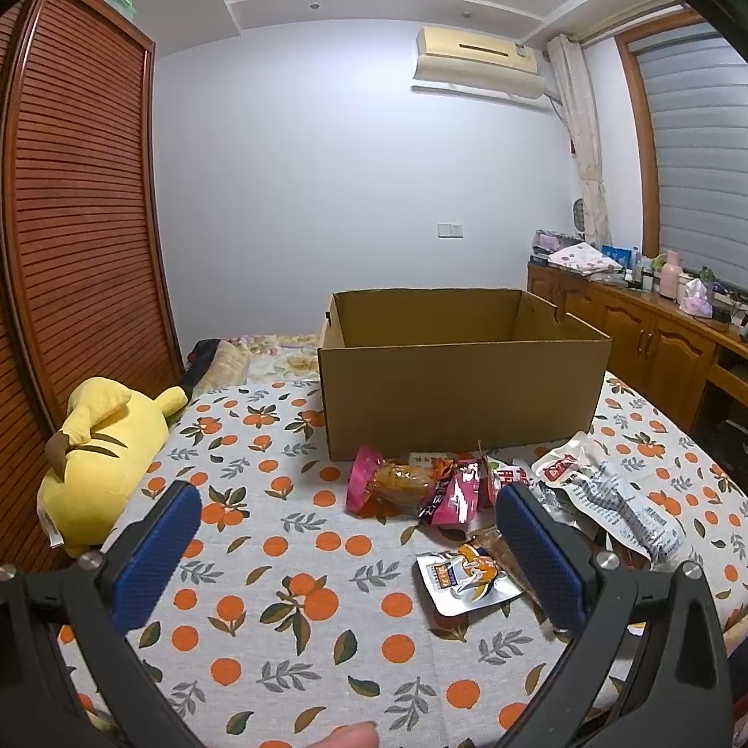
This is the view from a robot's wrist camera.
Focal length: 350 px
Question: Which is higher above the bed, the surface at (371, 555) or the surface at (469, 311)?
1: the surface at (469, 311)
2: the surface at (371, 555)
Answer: 1: the surface at (469, 311)

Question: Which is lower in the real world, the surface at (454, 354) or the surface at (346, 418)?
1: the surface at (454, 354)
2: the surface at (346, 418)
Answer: 2: the surface at (346, 418)

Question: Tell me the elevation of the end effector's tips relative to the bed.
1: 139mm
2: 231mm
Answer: 1: 139mm

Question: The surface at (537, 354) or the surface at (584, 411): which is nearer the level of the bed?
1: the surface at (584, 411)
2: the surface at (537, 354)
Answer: 1: the surface at (584, 411)

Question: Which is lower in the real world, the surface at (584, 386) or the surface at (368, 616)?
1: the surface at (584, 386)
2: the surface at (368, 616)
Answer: 2: the surface at (368, 616)

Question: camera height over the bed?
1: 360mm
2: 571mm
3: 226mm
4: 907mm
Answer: 3: 226mm

